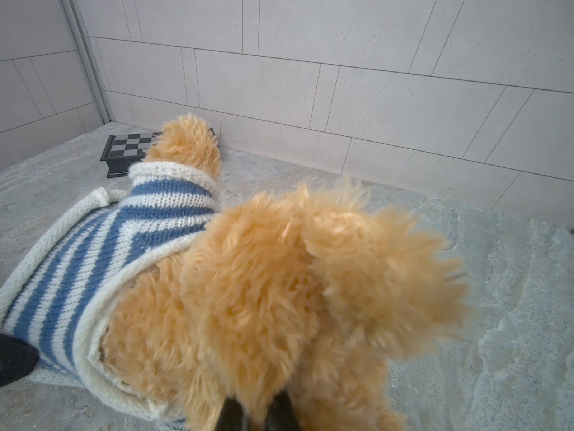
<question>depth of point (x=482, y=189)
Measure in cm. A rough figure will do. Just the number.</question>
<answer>57</answer>
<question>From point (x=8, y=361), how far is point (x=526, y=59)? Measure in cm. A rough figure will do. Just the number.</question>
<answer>69</answer>
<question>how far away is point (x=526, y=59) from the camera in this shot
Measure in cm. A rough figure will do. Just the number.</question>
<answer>46</answer>
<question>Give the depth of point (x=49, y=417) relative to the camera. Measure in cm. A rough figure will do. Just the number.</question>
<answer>19</answer>
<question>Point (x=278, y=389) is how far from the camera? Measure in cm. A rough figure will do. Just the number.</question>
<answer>6</answer>
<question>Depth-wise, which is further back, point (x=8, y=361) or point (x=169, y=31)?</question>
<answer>point (x=169, y=31)</answer>
